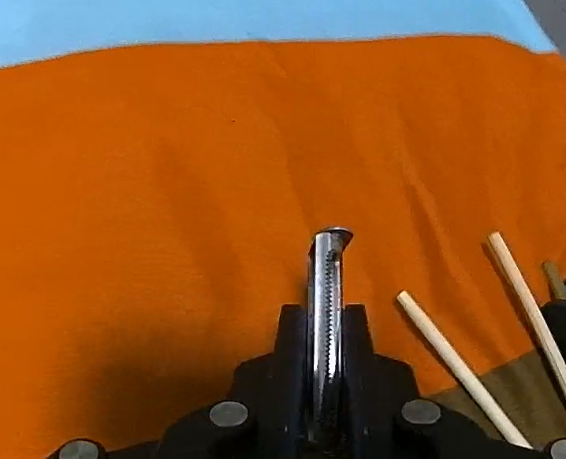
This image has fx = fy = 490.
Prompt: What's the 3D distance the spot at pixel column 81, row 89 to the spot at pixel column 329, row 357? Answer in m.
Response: Roughly 0.13 m

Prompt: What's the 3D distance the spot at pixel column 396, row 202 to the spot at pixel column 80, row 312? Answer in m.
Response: Roughly 0.11 m

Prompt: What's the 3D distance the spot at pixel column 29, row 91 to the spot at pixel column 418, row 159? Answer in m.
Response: Roughly 0.15 m

